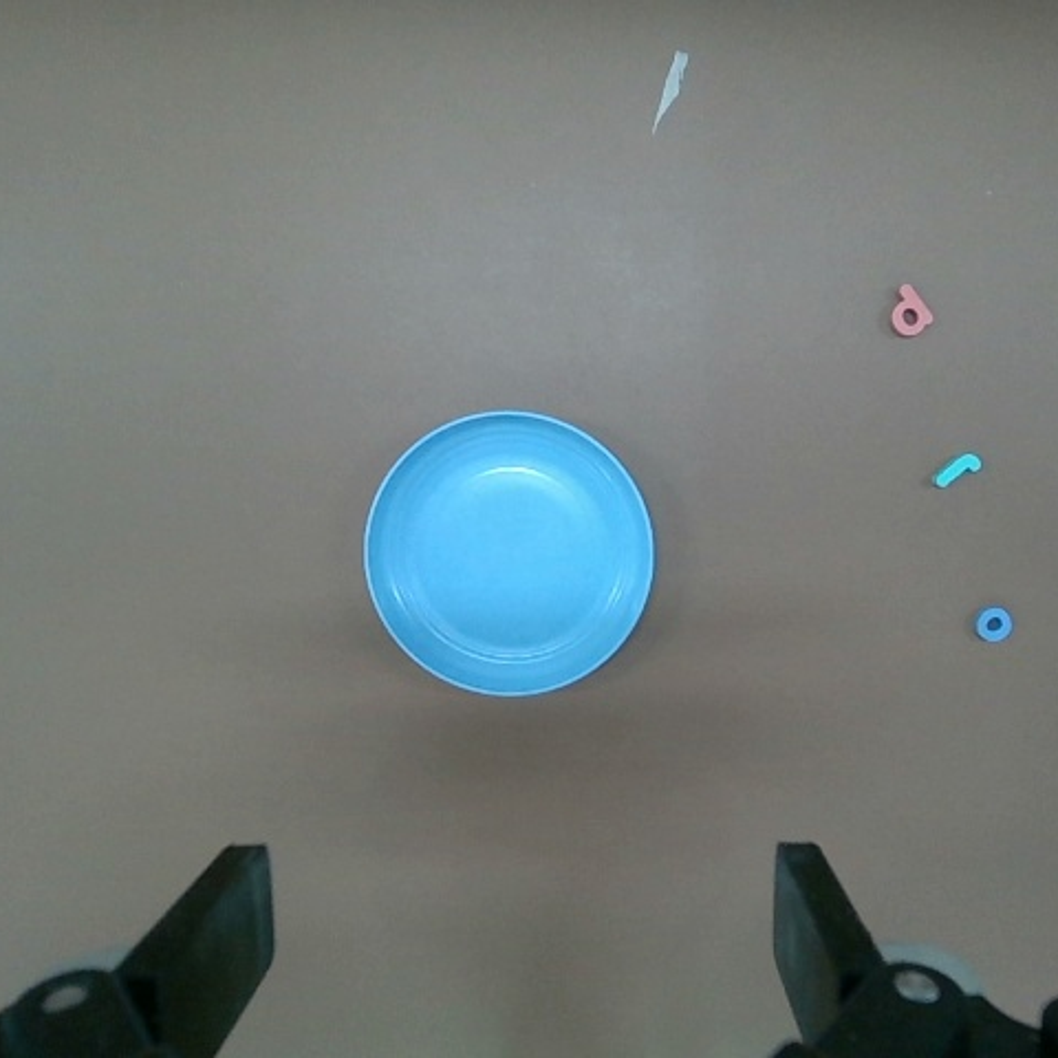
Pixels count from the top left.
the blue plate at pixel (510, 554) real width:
20cm
